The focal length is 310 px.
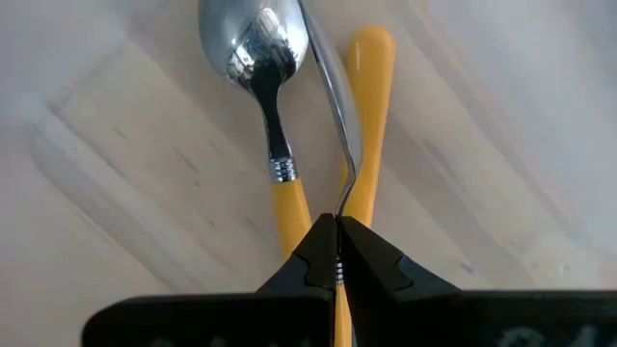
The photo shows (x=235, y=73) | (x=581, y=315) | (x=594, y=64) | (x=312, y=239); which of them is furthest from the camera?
(x=594, y=64)

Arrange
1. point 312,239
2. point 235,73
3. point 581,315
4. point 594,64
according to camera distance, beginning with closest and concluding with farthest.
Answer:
point 581,315
point 312,239
point 235,73
point 594,64

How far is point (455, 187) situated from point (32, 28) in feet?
0.62

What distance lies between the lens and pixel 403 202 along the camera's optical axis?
145 millimetres

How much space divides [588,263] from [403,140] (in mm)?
118

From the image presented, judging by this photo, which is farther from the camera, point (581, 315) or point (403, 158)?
point (403, 158)

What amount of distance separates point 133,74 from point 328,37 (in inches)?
3.22

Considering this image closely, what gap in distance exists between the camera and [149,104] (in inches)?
5.12

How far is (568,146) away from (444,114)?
6.1 cm

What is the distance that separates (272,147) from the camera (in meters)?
0.13

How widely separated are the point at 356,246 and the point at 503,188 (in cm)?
10.4

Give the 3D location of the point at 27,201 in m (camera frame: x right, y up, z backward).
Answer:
(-0.124, -0.012, -0.133)

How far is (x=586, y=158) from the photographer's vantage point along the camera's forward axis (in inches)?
5.72

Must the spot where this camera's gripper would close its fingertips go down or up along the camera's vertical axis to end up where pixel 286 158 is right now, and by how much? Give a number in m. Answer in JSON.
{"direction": "up", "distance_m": 0.025}

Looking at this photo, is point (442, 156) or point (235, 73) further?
point (442, 156)

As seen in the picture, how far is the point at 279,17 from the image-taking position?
0.11m

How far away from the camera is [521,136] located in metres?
0.14

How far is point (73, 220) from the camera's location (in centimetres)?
13.6

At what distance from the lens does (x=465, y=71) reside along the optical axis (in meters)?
0.14

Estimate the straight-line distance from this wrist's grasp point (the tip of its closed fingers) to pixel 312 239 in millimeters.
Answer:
28

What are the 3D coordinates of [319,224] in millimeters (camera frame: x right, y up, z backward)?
(2, -15, -95)

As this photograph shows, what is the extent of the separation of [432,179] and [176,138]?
0.378 feet

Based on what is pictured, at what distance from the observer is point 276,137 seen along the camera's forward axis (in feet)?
0.42

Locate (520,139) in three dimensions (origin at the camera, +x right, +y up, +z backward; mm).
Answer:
(94, 16, -142)

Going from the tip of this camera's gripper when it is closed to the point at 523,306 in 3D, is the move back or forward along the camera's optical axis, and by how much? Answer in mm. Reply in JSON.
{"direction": "back", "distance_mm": 74}

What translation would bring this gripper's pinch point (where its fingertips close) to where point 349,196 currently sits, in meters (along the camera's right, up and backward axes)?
(0.005, 0.009, -0.027)
